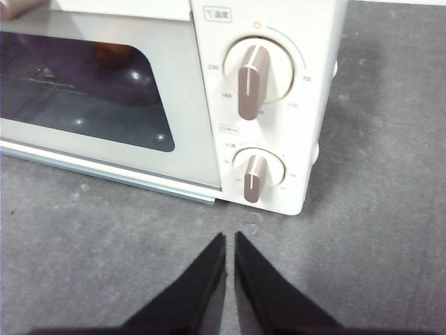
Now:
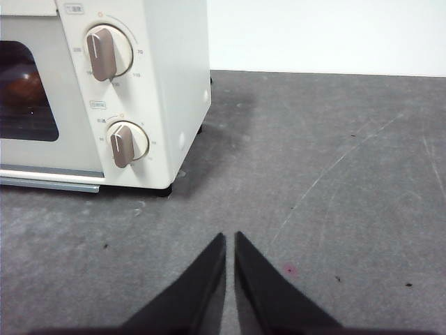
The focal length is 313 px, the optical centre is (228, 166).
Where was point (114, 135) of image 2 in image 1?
[250, 173]
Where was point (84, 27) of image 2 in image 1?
[229, 39]
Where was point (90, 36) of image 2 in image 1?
[244, 68]
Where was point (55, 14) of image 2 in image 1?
[188, 19]
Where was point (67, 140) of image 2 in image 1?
[184, 152]
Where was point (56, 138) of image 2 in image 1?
[172, 149]
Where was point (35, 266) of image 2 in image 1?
[156, 292]
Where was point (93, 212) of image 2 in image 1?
[205, 223]
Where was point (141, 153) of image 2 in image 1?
[273, 182]
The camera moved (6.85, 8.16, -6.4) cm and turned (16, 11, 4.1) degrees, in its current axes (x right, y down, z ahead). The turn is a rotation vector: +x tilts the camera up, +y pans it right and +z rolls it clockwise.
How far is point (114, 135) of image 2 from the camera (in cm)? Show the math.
Same point in image 1: (250, 173)
Lens distortion: small
Corrected for the turn = (250, 173) rotated by (-16, -11, -4.1) degrees = (193, 264)
Shift in y = 264 - 135 = 129 px
Pixels from centre = 264 - 166 = 98 px
Depth = (focal length · move down - pixels from centre · move ahead) / shift = (313 · 8.16 - 98 · (-6.4)) / 129 = (2554.08 - (-627.2)) / 129 = 3181.28 / 129 = 24.7 cm
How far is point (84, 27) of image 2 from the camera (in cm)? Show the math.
Same point in image 1: (229, 39)
Lens distortion: small
Corrected for the turn = (229, 39) rotated by (-16, -11, -4.1) degrees = (164, 134)
Shift in y = 134 - 27 = 107 px
Pixels from centre = 134 - 166 = -32 px
Depth = (focal length · move down - pixels from centre · move ahead) / shift = (313 · 8.16 - (-32) · (-6.4)) / 107 = (2554.08 - 204.8) / 107 = 2349.28 / 107 = 22.0 cm
